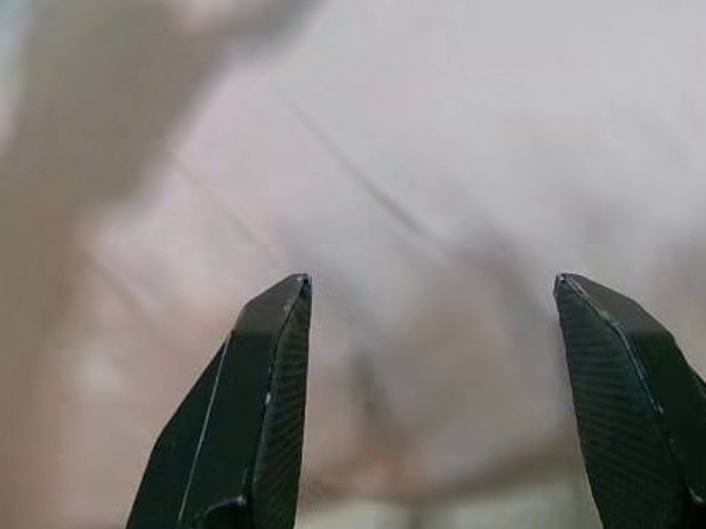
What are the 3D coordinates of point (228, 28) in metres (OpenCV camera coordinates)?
(-0.040, -0.075, 0.210)

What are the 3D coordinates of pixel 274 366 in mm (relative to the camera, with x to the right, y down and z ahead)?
(-10, 13, 86)

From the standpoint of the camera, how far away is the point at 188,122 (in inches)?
7.96

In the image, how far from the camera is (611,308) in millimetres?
96

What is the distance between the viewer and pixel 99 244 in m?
0.20

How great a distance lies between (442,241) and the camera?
155 mm

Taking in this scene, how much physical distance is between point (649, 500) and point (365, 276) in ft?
0.31

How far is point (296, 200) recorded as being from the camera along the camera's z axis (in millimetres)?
178

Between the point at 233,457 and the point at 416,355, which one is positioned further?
the point at 416,355

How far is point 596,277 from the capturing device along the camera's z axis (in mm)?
137

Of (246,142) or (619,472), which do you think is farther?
(246,142)

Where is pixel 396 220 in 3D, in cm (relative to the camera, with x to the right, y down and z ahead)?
(1.1, -1.1, 16.2)

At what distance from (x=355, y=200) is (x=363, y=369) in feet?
0.14

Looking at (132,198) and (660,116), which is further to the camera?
(132,198)

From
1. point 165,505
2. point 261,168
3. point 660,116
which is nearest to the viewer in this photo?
point 165,505

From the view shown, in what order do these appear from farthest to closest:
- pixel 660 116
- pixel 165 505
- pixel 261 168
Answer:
pixel 261 168, pixel 660 116, pixel 165 505

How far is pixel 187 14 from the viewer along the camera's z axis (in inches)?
8.64

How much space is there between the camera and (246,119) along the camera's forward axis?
0.19m

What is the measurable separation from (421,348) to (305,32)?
0.335 feet

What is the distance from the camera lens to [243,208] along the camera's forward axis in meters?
0.18

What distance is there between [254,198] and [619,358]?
0.12 meters

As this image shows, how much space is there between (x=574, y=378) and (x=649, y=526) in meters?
0.03
